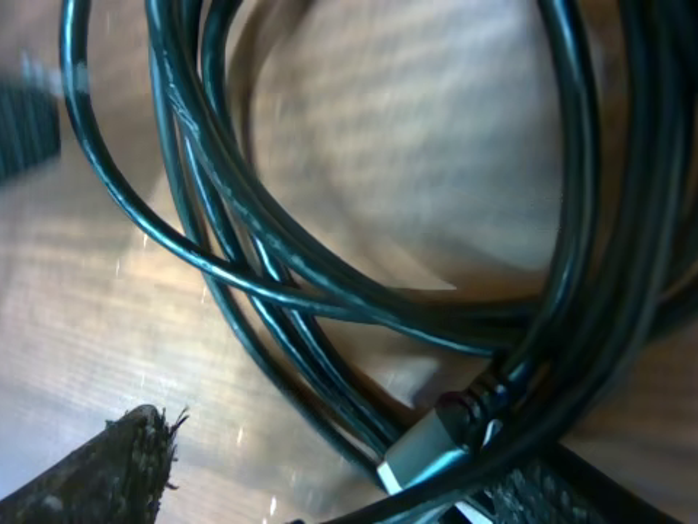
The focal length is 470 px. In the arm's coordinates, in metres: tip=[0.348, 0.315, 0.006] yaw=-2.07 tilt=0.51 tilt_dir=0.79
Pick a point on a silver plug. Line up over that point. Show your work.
Silver plug: at (428, 451)
Spot straight below the gripper: (364, 398)
Error right in the picture: about 0.020 m
Error up in the picture: about 0.004 m
Picture right, in the arm's axes = (cos(yaw), sin(yaw)) = (cos(-2.07), sin(-2.07)) = (-0.479, -0.878)
Picture up, in the arm's axes = (-sin(yaw), cos(yaw)) = (0.878, -0.479)
Move = error right * picture right + error up * picture up = 0.020 * (-0.479, -0.878) + 0.004 * (0.878, -0.479) = (-0.006, -0.019) m
Goal = tip + move = (0.348, 0.315) + (-0.006, -0.019) = (0.342, 0.296) m
Distance to move = sqrt((-0.006)^2 + (-0.019)^2) = 0.01992 m
Lined up already (within 0.02 m)? 0.01992 < 0.02, so yes
